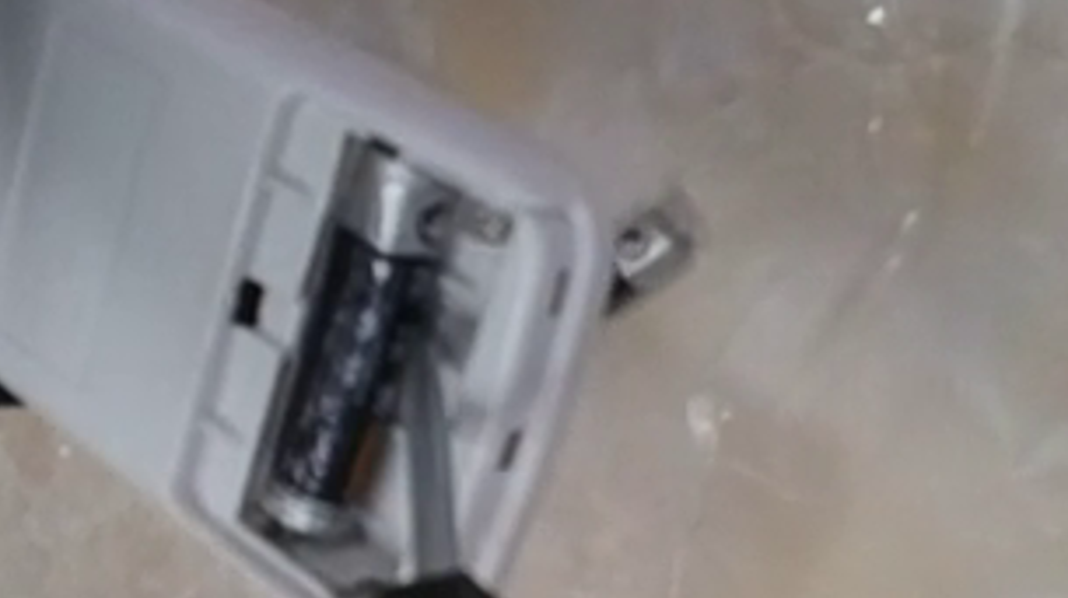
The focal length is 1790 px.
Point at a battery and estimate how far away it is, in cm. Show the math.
Position in the image: (376, 295)
Edges: (304, 331), (409, 360)
Size in pixels = sqrt((409 - 304)^2 + (360 - 331)^2) = 109 px
Actual size ≈ 1.1 cm
Depth = focal length * actual size / size in pixels = 1790 * 1.1 / 109 = 18.1 cm
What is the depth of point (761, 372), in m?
0.269
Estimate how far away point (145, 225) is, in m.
0.190
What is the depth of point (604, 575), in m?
0.276
